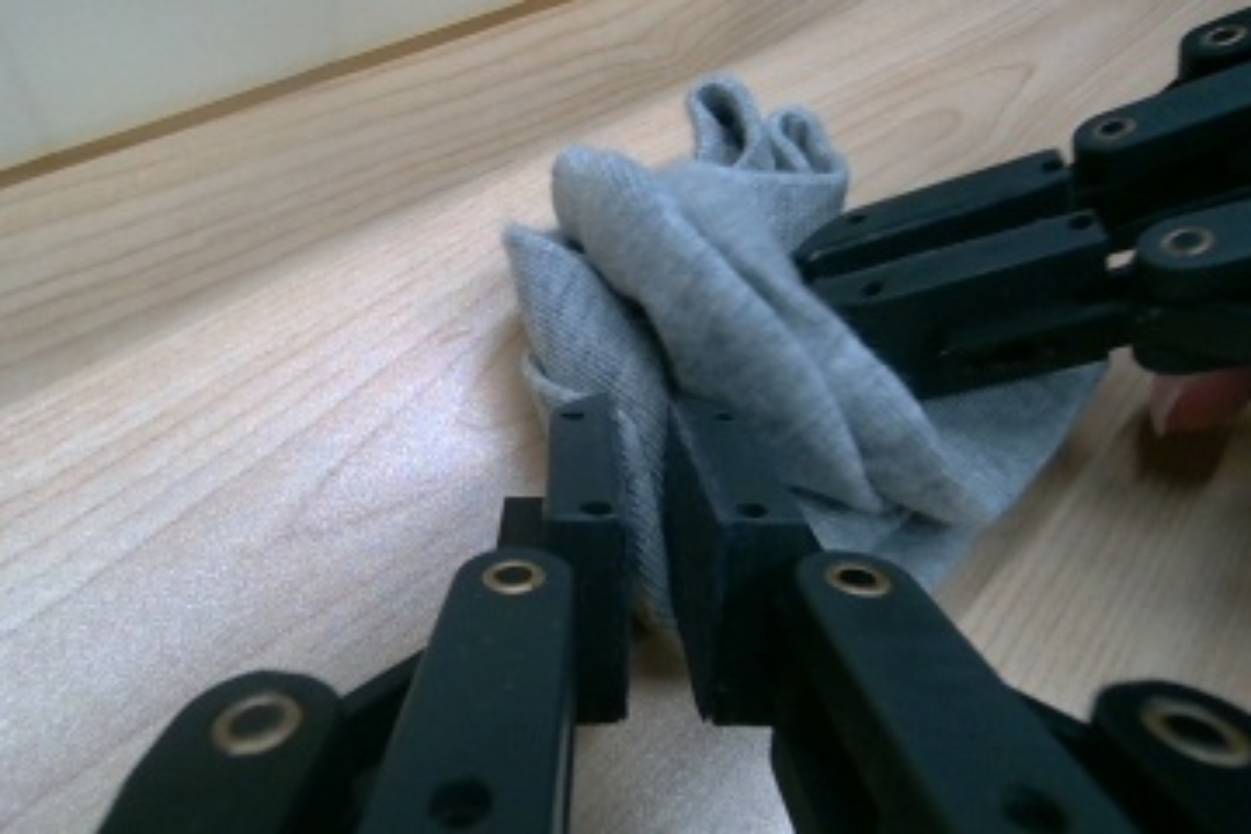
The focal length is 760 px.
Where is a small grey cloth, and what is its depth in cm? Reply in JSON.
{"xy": [672, 304], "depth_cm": 9.3}
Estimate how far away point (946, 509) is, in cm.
9.6
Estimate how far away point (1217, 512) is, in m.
0.14
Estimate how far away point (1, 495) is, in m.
0.10
